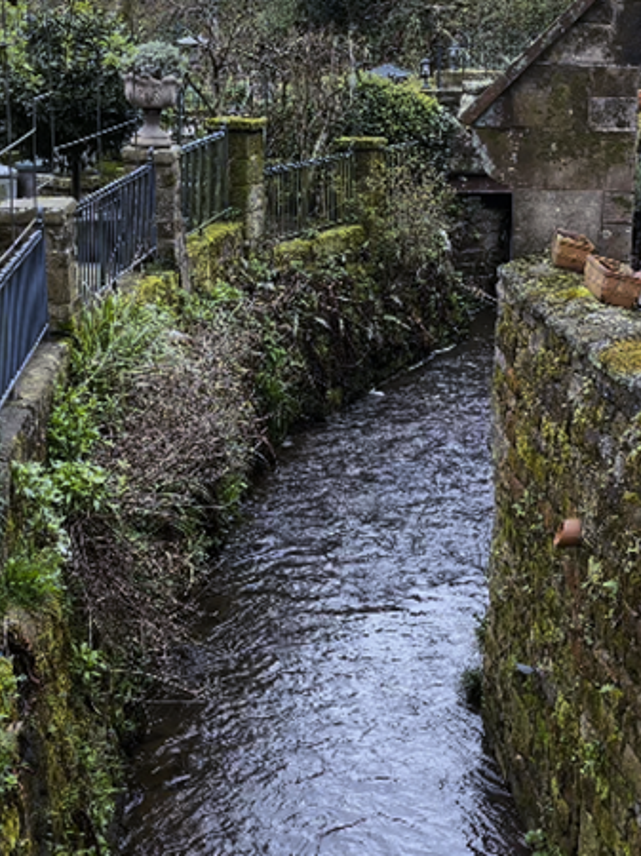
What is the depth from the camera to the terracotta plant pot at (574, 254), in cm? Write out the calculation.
Edge pixels: (551, 241), (593, 252)
Physical size across the view ~ 24.4 cm
Size in the image = sqrt((593 - 551)**2 + (252 - 241)**2) = 43 px
Focal length ~ 1450 px
Distance = focal length * physical size / size in the image = 1450 * 24.4 / 43 = 822.8 cm
